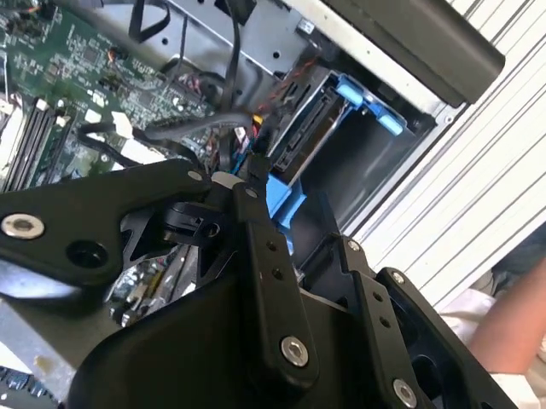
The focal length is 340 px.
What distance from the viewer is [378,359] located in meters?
0.073

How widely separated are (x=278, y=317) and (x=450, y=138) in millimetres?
372

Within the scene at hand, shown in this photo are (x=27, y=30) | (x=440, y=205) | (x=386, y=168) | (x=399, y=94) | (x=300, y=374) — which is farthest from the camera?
(x=440, y=205)

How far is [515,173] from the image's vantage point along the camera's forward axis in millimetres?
390

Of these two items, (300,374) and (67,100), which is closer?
(300,374)

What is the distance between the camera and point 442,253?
43.8 centimetres

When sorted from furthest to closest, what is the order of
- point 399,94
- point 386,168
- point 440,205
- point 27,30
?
point 440,205 → point 27,30 → point 386,168 → point 399,94

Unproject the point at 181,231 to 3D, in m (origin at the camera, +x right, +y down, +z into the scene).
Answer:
(-0.029, 0.009, 0.107)

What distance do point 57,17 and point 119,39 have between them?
0.169 ft

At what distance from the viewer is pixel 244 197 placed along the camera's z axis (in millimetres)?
113

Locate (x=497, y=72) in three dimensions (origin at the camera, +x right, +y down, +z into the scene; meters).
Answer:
(0.120, -0.071, 0.178)

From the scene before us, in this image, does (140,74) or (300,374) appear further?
(140,74)

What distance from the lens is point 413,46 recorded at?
0.561ft

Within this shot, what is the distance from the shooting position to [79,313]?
0.210ft

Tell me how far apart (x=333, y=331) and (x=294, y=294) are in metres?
0.016

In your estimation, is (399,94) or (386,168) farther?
(386,168)

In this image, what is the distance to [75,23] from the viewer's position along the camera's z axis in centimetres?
29.5

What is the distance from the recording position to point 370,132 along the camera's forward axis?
0.270 m

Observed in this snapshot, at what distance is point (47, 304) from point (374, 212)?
0.622ft

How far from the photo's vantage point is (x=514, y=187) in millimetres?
397

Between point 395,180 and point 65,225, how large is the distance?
0.184 m

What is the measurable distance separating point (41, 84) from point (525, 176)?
52.7cm

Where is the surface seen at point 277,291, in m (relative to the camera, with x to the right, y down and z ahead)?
(0.001, 0.020, 0.076)
